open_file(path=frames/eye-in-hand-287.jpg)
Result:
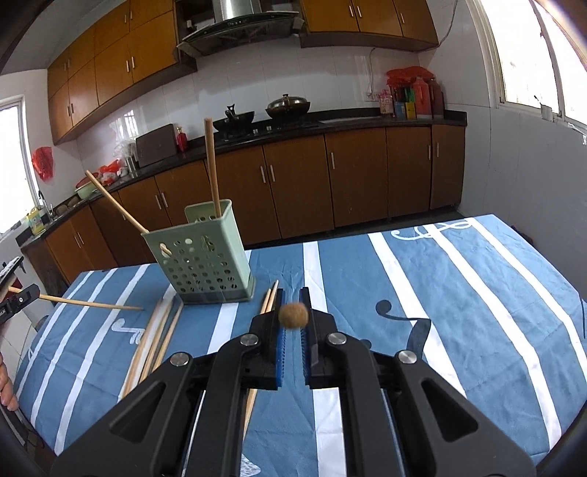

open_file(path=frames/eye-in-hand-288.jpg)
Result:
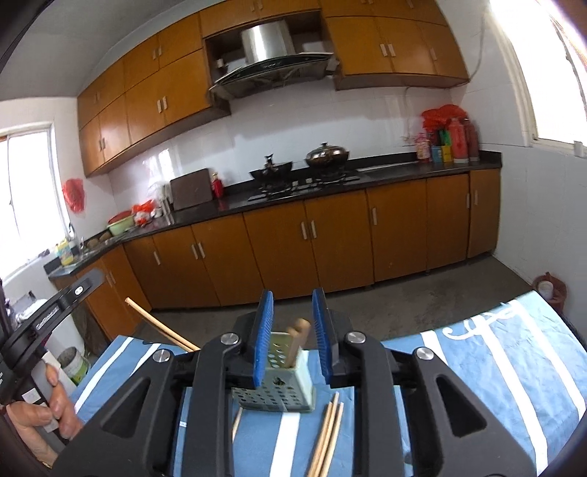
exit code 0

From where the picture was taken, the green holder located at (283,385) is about 0.26m away.
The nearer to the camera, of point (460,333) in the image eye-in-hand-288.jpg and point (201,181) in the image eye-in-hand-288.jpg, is point (460,333) in the image eye-in-hand-288.jpg.
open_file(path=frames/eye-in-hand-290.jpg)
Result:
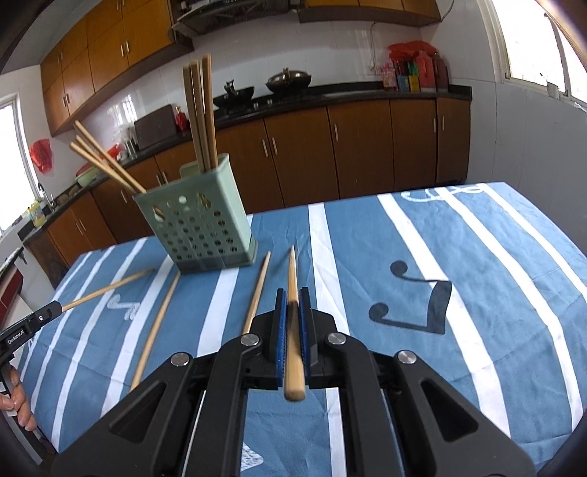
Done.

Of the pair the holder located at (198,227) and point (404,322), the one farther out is the holder located at (198,227).
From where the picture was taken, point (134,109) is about 1.46m away.
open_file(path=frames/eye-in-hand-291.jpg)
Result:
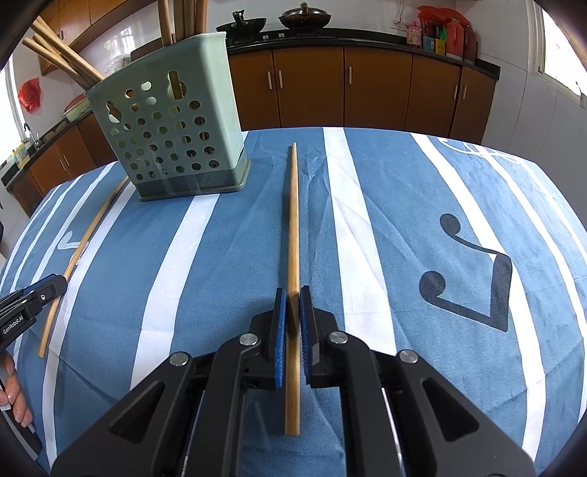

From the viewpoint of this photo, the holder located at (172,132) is 0.16m away.
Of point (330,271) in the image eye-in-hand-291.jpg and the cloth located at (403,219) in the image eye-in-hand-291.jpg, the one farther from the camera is the cloth located at (403,219) in the image eye-in-hand-291.jpg.
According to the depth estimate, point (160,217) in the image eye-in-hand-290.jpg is 0.26m from the camera.
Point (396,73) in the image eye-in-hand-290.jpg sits 1.37m from the camera.
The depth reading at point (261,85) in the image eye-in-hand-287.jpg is 1.55m.
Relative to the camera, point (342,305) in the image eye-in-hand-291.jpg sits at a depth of 0.13m.
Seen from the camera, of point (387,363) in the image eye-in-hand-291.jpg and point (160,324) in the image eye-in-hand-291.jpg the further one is point (160,324) in the image eye-in-hand-291.jpg.
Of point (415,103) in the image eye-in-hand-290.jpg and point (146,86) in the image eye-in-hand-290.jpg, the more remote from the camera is point (146,86) in the image eye-in-hand-290.jpg.
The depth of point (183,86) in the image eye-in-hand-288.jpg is 1.27m.
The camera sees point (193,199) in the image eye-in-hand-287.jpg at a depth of 1.41m.
